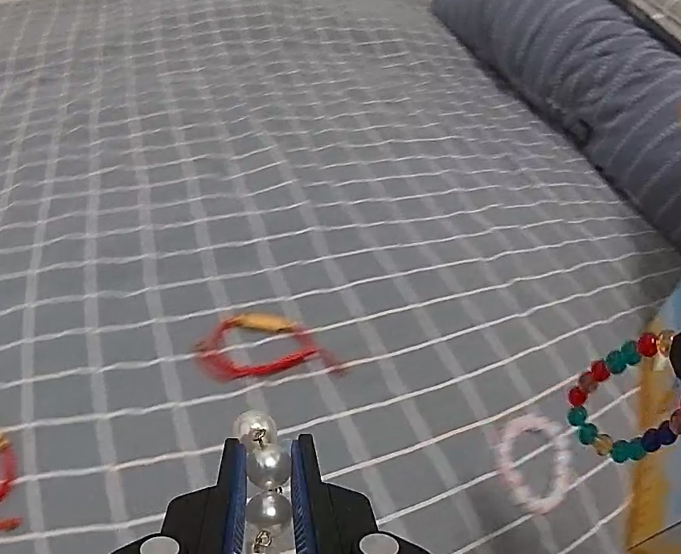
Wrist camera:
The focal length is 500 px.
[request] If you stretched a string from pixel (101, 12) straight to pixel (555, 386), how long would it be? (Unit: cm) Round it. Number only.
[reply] 92
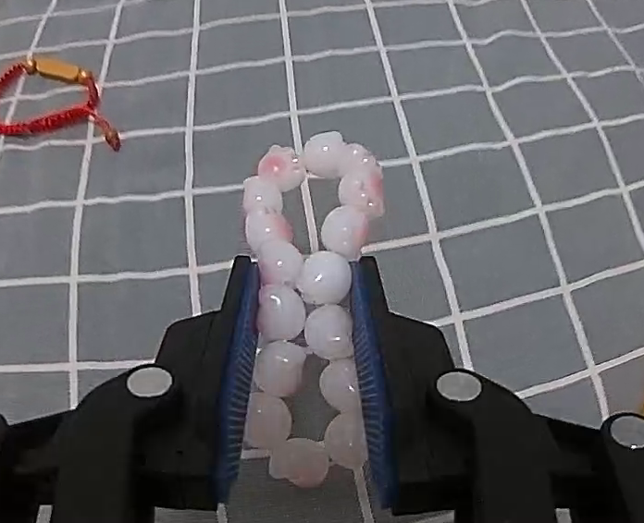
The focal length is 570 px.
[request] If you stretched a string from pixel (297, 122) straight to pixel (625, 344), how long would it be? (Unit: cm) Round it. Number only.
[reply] 18
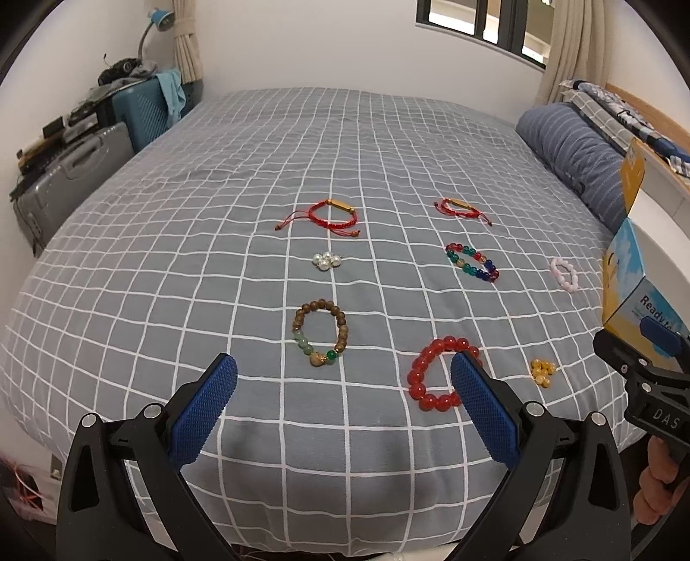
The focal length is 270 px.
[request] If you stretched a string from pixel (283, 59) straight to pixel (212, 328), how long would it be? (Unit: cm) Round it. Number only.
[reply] 119
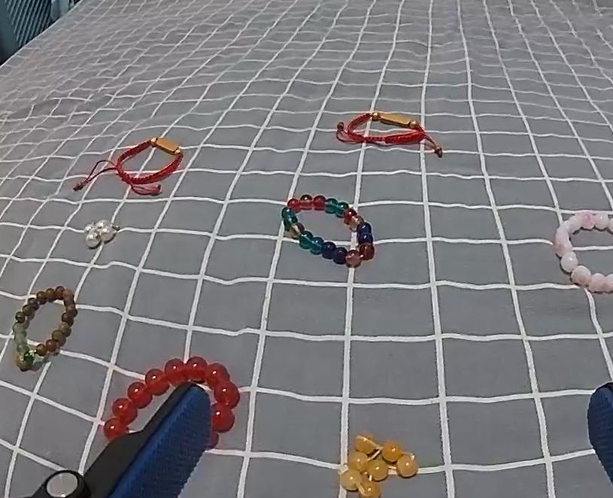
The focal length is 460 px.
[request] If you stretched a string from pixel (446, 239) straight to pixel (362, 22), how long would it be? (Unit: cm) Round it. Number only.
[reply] 50
